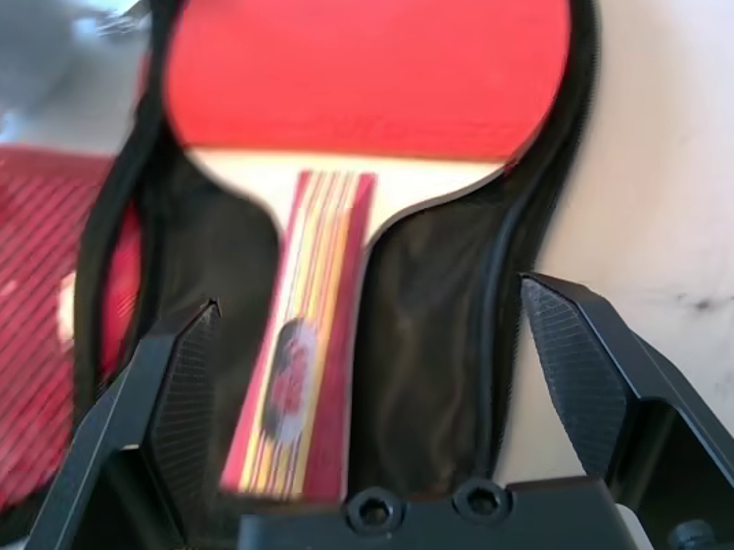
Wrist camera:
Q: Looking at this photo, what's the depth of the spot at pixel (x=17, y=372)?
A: About 18.9 cm.
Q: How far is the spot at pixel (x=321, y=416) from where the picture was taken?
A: About 15.6 cm.
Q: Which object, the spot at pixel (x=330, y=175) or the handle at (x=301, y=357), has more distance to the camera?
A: The spot at pixel (x=330, y=175).
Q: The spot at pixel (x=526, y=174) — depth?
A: About 18.6 cm.
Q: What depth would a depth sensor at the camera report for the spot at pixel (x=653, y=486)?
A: About 7.9 cm.
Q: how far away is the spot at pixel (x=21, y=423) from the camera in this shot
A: About 18.5 cm.
